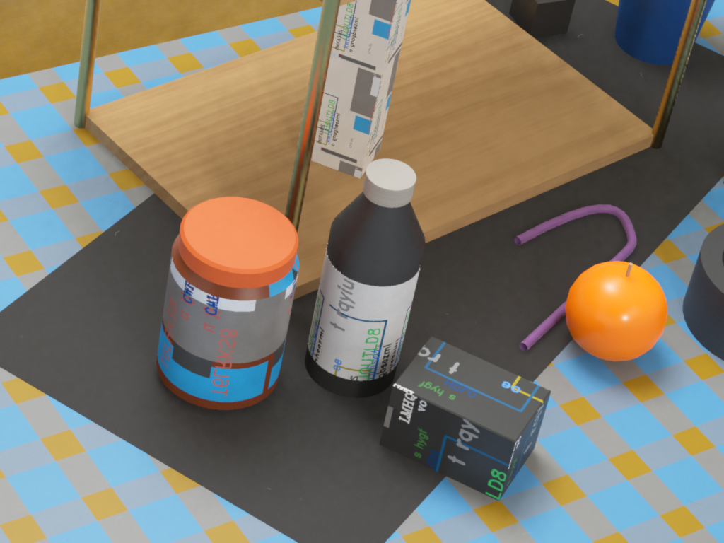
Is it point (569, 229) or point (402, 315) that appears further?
point (569, 229)

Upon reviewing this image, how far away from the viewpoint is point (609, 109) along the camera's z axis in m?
1.681

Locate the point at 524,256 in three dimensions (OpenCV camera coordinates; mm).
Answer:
(110, -10, 1550)

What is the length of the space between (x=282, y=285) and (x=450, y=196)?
0.865 feet

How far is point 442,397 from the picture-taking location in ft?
4.438

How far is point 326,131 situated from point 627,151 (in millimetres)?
239

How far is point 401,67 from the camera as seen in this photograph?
1.679 metres

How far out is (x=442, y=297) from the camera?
59.17 inches

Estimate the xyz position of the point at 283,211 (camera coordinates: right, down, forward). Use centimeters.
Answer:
(-5.3, -4.0, 152.7)

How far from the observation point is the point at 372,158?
158.3 centimetres

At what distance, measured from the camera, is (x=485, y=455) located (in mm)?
1351

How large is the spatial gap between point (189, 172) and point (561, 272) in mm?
261

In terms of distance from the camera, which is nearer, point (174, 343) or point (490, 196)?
point (174, 343)

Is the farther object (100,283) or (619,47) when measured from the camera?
(619,47)

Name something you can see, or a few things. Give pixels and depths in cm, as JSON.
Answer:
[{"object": "box", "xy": [464, 418], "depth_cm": 134.3}]

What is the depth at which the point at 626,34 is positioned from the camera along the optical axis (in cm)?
175.2

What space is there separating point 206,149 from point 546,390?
0.331 m

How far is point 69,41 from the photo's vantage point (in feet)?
6.573
